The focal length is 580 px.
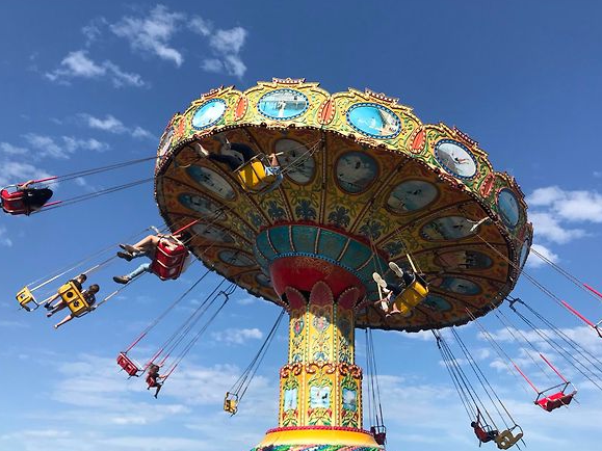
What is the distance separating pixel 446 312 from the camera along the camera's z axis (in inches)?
676

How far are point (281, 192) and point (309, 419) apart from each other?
5033mm

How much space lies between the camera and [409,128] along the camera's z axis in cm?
1141

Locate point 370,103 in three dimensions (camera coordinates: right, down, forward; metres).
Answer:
(1.38, -2.41, 11.53)

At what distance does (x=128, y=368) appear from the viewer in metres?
14.2

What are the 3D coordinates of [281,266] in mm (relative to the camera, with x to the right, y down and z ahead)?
(-476, 996, 14182)

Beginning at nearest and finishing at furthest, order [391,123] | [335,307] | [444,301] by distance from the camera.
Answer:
[391,123], [335,307], [444,301]

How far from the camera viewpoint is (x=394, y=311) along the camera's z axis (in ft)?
37.0

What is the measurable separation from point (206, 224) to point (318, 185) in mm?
3939

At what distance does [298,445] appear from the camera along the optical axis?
476 inches

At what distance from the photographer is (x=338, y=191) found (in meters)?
12.9

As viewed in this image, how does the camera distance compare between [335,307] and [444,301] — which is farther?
[444,301]

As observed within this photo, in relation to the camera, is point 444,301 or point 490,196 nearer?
point 490,196

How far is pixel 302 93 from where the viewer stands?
11.6 meters

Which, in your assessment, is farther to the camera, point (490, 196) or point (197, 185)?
point (197, 185)

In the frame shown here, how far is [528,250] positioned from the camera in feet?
46.3

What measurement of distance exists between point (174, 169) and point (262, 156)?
3.40 meters

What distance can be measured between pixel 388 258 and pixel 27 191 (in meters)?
7.96

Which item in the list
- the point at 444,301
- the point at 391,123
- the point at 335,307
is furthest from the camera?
the point at 444,301

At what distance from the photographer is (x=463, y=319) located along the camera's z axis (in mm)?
17340

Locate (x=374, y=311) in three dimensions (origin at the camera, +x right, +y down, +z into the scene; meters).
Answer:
(2.20, 2.56, 17.33)

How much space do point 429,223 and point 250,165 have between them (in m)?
4.76

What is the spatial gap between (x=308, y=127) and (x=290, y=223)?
302 centimetres
